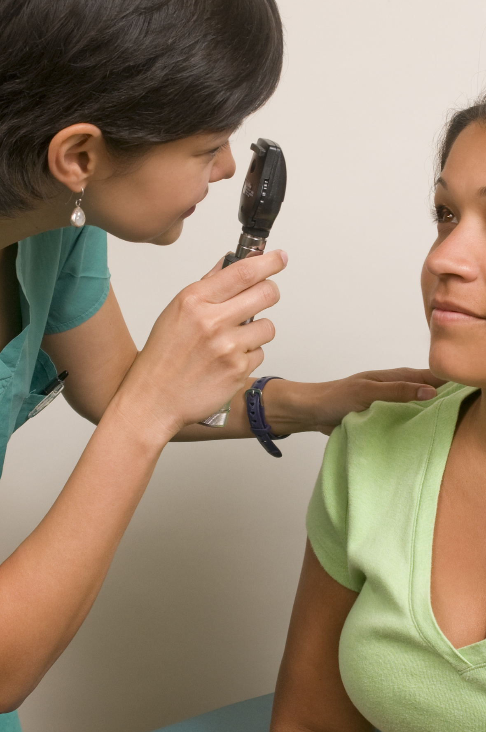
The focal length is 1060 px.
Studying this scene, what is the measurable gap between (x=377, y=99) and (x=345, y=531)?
31.6 inches

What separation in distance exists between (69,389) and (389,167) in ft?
2.03

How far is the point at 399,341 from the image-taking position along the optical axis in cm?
170

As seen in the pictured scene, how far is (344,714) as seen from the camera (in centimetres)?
114

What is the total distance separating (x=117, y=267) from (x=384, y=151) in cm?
47

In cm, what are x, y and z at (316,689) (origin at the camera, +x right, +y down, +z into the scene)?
(8, 35, 114)

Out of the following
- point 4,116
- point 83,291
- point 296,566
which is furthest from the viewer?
point 296,566

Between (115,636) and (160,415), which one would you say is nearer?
(160,415)

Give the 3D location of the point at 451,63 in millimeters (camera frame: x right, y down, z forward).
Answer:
(317, -461, 1608)

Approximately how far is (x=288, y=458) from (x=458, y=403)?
2.27 feet

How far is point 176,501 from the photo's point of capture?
71.5 inches

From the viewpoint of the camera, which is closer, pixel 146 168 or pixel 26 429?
pixel 146 168

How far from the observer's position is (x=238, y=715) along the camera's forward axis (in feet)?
4.12

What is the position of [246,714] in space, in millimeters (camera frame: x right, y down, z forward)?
(4, 412, 1257)

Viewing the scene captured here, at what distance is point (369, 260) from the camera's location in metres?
1.68

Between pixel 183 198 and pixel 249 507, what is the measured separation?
2.93ft

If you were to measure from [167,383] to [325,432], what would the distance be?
0.33m

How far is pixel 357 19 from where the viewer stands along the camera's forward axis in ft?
5.37

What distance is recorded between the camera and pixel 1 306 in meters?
1.22

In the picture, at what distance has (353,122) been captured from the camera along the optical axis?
1.66m

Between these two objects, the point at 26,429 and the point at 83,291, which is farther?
the point at 26,429

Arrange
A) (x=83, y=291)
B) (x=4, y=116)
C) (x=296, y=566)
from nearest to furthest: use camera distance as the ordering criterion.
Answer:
(x=4, y=116), (x=83, y=291), (x=296, y=566)

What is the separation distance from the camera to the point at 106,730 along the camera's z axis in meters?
1.98
